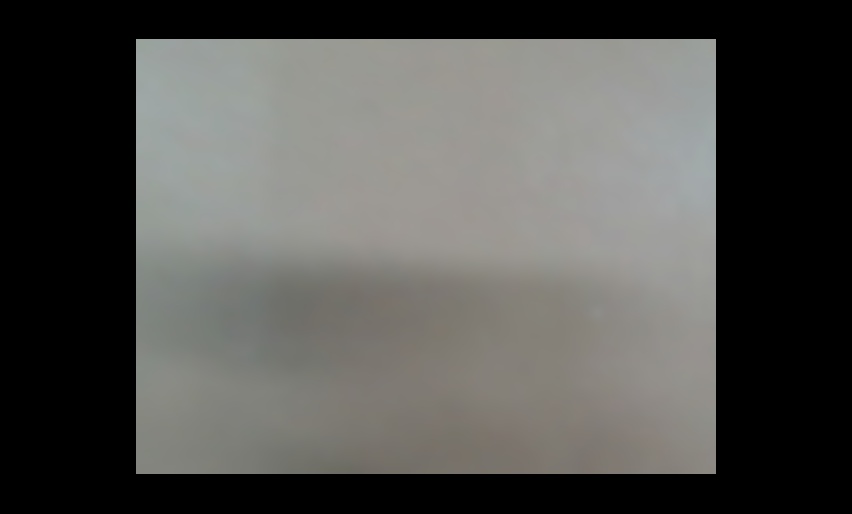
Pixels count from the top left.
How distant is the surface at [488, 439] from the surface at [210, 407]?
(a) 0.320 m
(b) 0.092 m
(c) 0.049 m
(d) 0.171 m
(b) 0.092 m

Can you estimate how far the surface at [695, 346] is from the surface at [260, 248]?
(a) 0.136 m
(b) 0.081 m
(a) 0.136 m

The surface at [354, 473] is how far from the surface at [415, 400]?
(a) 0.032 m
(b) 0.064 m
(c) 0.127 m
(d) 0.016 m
(a) 0.032 m

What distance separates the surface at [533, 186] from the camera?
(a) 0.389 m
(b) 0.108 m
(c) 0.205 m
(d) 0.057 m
(c) 0.205 m

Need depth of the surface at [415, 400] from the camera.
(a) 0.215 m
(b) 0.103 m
(a) 0.215 m

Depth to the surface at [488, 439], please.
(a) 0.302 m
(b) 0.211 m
(b) 0.211 m

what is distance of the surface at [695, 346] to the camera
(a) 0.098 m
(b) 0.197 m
(b) 0.197 m

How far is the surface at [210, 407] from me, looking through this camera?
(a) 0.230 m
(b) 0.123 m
(a) 0.230 m

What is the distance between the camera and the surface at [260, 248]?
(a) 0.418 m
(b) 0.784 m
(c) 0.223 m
(c) 0.223 m

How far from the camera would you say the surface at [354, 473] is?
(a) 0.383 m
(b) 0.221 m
(b) 0.221 m

